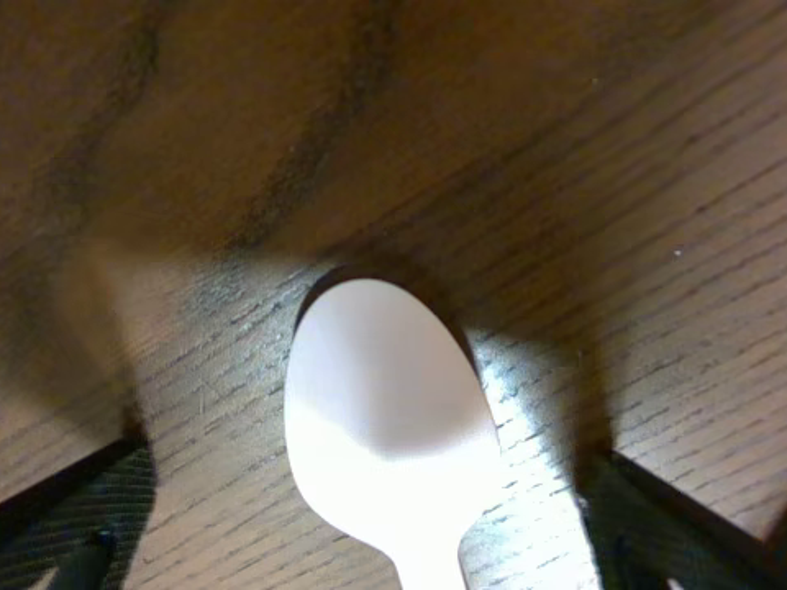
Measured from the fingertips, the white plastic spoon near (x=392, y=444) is 13 mm away.
